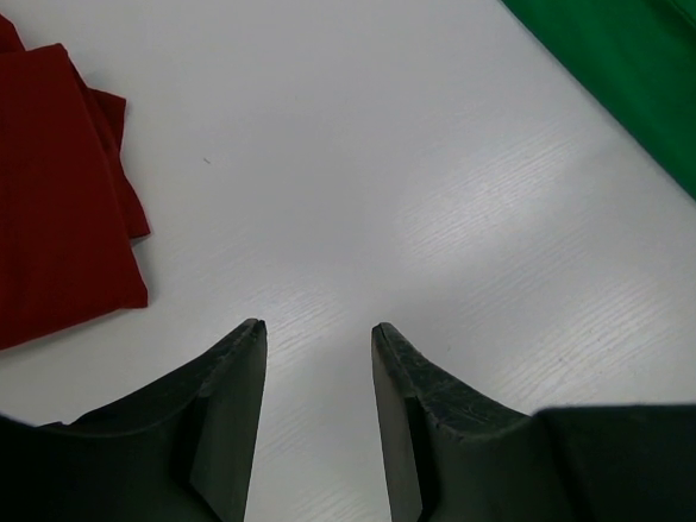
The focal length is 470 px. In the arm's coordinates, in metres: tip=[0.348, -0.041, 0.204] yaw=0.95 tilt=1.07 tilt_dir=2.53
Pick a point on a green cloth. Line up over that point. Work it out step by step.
Green cloth: pixel (635, 44)
Going straight down, the gripper lands at: (333, 346)
Offset right in the image ≈ 0.237 m
Offset up in the image ≈ 0.232 m
Image right, in the arm's axes = (cos(yaw), sin(yaw)) = (cos(0.95), sin(0.95)) = (0.582, 0.813)
Image up, in the arm's axes = (-sin(yaw), cos(yaw)) = (-0.813, 0.582)
Move = offset right × image right + offset up × image up = 0.237 × (0.582, 0.813) + 0.232 × (-0.813, 0.582) = (-0.051, 0.328) m
Target = tip + move = (0.348, -0.041) + (-0.051, 0.328) = (0.297, 0.287) m
Length of the move = √((-0.051)² + 0.328²) = 0.332 m
Lined up before the move (within 0.02 m)? 0.332 ≥ 0.02, so no
